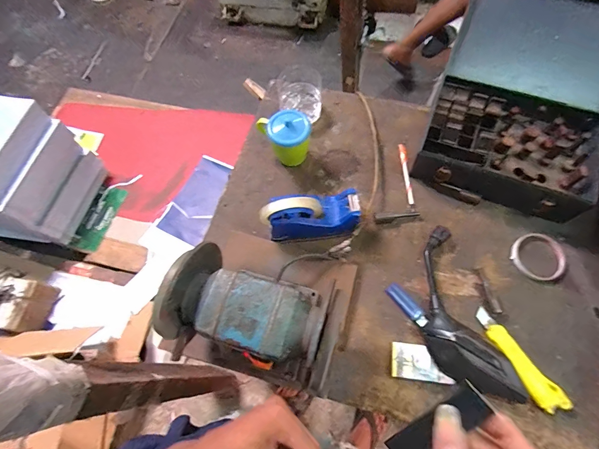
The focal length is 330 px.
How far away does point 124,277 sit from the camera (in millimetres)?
1321

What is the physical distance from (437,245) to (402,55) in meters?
1.421

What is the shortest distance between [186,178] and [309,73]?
2.575ft

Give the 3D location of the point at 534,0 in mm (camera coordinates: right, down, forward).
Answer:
(436, -416, 590)

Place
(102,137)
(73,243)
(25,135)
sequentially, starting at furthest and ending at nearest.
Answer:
(102,137) → (73,243) → (25,135)

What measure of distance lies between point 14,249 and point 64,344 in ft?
2.090

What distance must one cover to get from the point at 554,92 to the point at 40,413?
36.77 inches

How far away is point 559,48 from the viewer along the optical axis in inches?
23.38

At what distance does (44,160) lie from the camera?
1.178 m

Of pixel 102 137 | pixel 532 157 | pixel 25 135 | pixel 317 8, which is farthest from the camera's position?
pixel 317 8

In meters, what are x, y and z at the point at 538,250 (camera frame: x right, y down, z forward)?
(0.421, 0.046, 0.570)

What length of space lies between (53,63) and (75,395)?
2.029 metres

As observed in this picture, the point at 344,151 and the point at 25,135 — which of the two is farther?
the point at 25,135

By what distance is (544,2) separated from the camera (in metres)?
0.587

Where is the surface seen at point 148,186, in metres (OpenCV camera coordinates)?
(-0.666, -0.170, 1.490)

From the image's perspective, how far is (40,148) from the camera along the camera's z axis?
1.132m

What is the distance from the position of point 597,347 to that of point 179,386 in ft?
2.641

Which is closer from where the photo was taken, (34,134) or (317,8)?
(34,134)

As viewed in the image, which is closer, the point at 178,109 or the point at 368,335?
the point at 368,335

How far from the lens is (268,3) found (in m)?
1.723

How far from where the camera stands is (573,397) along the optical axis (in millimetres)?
490

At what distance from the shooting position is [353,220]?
55.4 cm

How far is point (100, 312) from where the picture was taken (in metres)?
1.272
